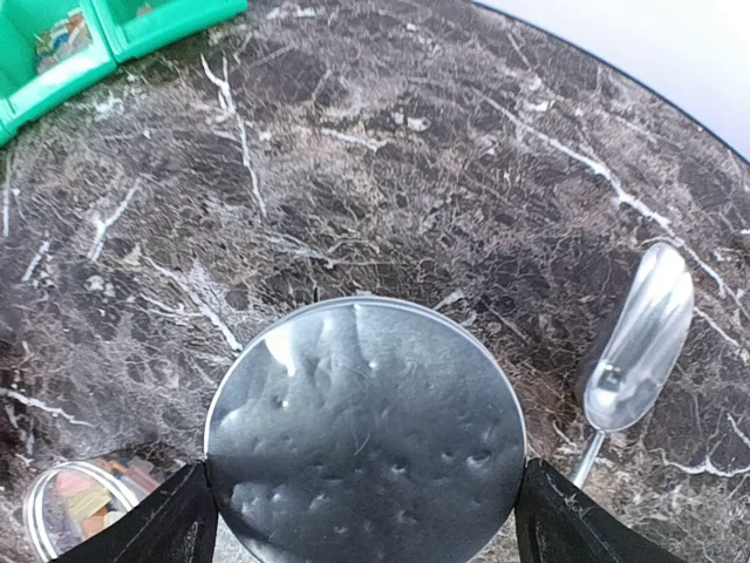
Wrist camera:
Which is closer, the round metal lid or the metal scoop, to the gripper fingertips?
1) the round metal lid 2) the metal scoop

1) the round metal lid

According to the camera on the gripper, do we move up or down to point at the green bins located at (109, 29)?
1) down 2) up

2) up

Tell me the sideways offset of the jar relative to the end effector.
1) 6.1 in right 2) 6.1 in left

2) 6.1 in left

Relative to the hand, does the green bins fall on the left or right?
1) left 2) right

1) left

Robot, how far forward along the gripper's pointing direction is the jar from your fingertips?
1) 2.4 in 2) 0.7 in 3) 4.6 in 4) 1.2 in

4) 1.2 in

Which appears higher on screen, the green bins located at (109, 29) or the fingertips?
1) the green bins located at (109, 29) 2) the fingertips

1) the green bins located at (109, 29)

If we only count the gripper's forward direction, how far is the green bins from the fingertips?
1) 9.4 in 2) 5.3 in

1) 9.4 in

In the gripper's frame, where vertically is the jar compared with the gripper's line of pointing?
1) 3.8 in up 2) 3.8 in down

2) 3.8 in down

